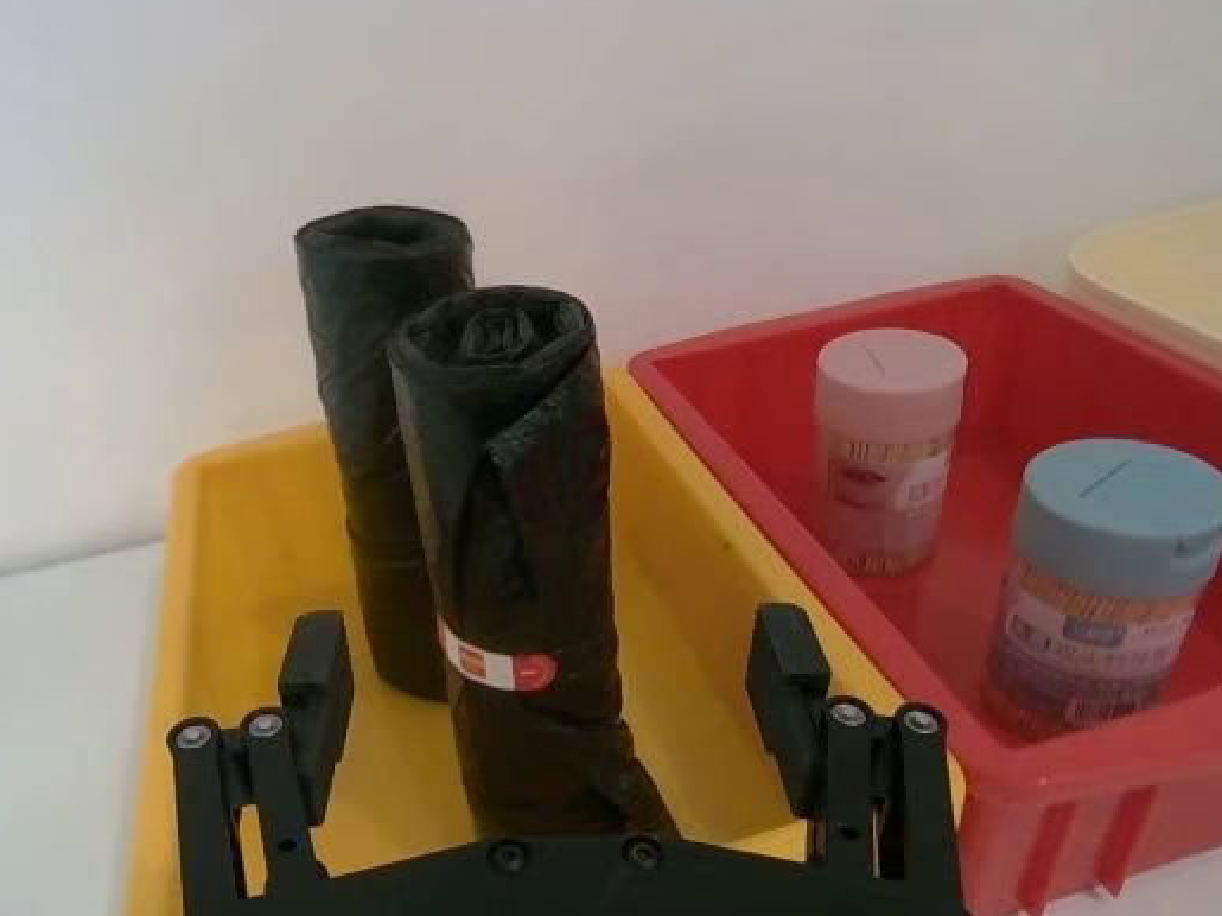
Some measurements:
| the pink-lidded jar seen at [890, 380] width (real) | 2 inches |
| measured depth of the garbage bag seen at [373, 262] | 10 inches |
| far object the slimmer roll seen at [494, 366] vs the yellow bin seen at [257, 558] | The yellow bin |
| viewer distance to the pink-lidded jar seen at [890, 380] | 13 inches |
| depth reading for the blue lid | 10 inches |
